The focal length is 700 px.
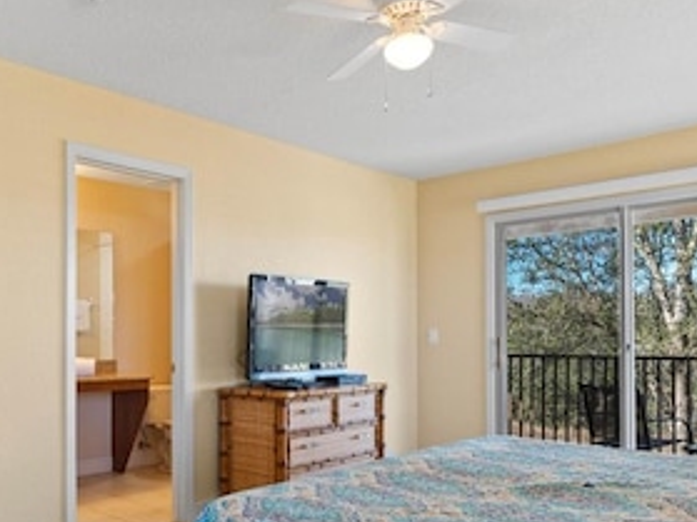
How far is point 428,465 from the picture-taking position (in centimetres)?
259

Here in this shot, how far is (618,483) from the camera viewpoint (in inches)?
94.1

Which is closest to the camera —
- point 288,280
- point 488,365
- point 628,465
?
point 628,465

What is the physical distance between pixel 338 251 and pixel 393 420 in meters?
1.46

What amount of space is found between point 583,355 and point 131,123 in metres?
3.54

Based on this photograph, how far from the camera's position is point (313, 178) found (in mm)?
5126

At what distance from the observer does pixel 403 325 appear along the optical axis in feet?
19.2

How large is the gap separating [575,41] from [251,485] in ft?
9.29

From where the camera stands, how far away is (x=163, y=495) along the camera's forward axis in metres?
4.65

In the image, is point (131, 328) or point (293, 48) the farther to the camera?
point (131, 328)

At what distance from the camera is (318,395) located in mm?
4256

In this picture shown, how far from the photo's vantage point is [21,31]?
9.65ft

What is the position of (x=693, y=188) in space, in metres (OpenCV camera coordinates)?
(2.08, -0.41, 4.88)

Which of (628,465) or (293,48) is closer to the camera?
(628,465)

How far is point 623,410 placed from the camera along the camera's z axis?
502 cm

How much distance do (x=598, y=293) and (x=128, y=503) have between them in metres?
3.59

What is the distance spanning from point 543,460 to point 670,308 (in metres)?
2.70

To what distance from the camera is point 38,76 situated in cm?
339

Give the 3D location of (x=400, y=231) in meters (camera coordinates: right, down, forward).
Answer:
(0.38, -0.22, 5.94)

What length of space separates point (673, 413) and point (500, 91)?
2.63 m

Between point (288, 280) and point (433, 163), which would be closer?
point (288, 280)

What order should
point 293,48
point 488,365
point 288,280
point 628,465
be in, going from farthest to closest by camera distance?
point 488,365, point 288,280, point 293,48, point 628,465

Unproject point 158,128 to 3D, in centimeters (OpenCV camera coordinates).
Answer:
(-111, -75, 399)
